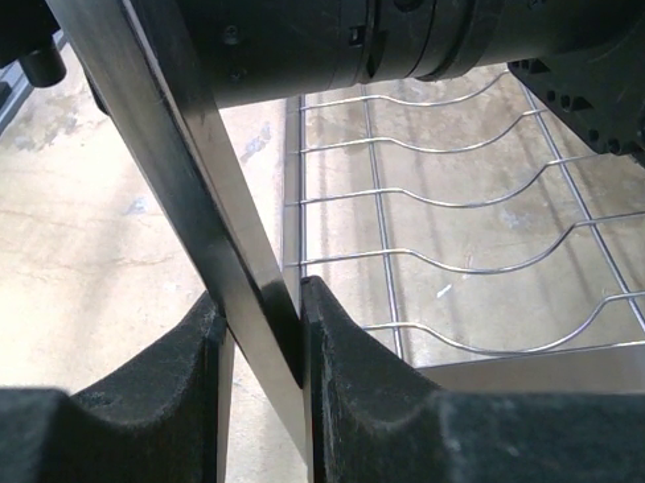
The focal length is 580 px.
The rack at (151, 126) and the surface at (316, 304): which one is nearer to the camera?
=> The rack at (151, 126)
The surface at (600, 354) and the surface at (506, 95): which one is nearer to the camera?
=> The surface at (600, 354)
The surface at (401, 181) and the surface at (25, 19): which one is nearer to the camera?
=> The surface at (25, 19)
The surface at (12, 205) and the surface at (226, 351): which one is nearer to the camera?
=> The surface at (226, 351)
How distant is the surface at (316, 304) from the rack at (151, 126), in millimeters?
=> 54 millimeters
